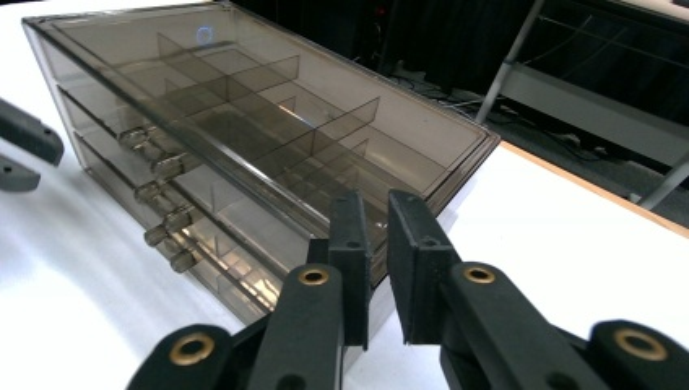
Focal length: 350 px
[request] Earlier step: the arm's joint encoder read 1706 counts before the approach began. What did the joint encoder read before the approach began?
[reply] The joint encoder read 1706 counts.
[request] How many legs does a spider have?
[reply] Eight legs
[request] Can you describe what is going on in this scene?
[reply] A smoky, see-through plastic organizer with drawers and round knobs sits on a white surface. Black gripper fingers reach in from the bottom of the view, and part of another dark tool shows at the left edge. The background is dark, with cables and a metal frame visible beyond the table.
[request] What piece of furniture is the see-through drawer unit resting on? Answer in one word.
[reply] Table
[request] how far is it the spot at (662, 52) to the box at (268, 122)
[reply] 80.6 inches
